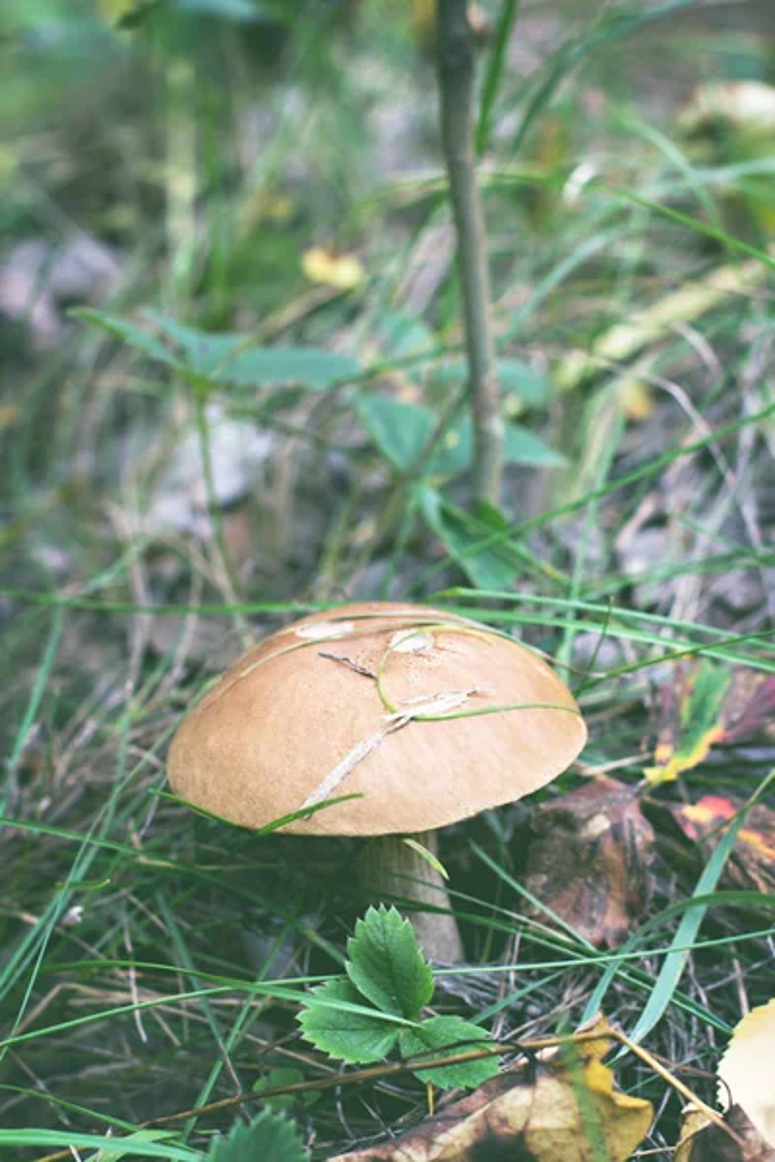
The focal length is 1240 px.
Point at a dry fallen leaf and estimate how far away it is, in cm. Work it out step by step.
Position in the image: (531, 1116)
Edge pixels: (334, 1159), (644, 1100)
Apparent size = sqrt((644 - 334)**2 + (1159 - 1100)**2) = 316 px
Real size ~ 6.1 cm
Distance = focal length * real size / apparent size = 1240 * 6.1 / 316 = 23.9 cm
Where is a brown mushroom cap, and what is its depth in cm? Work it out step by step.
Position in the image: (347, 711)
Edge pixels: (173, 742), (576, 707)
Apparent size = sqrt((576 - 173)**2 + (742 - 707)**2) = 405 px
Real size ~ 8.7 cm
Distance = focal length * real size / apparent size = 1240 * 8.7 / 405 = 26.6 cm
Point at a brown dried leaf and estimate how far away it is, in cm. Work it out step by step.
Position in the image: (591, 858)
Edge pixels: (591, 781), (595, 944)
Apparent size = sqrt((595 - 591)**2 + (944 - 781)**2) = 163 px
Real size ~ 3.9 cm
Distance = focal length * real size / apparent size = 1240 * 3.9 / 163 = 29.7 cm
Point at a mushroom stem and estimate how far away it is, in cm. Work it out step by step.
Position in the image: (413, 889)
Edge pixels: (378, 837), (460, 961)
Apparent size = sqrt((460 - 378)**2 + (961 - 837)**2) = 149 px
Real size ~ 3.5 cm
Distance = focal length * real size / apparent size = 1240 * 3.5 / 149 = 29.1 cm
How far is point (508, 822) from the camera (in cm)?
32.2
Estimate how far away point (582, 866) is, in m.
0.296
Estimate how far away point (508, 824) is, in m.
0.322
